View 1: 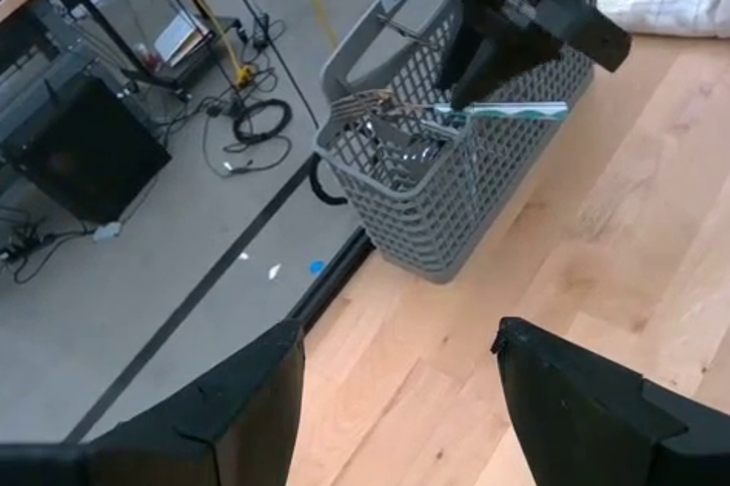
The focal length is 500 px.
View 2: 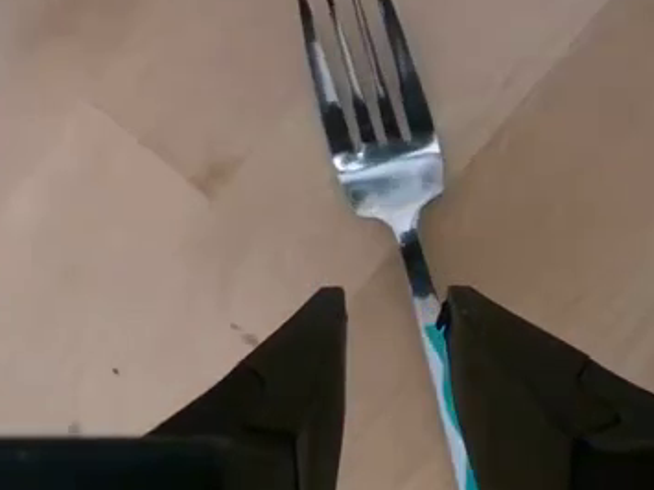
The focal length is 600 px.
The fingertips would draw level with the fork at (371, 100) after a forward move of 61 millimetres.
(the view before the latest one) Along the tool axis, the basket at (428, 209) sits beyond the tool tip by 288 millimetres.
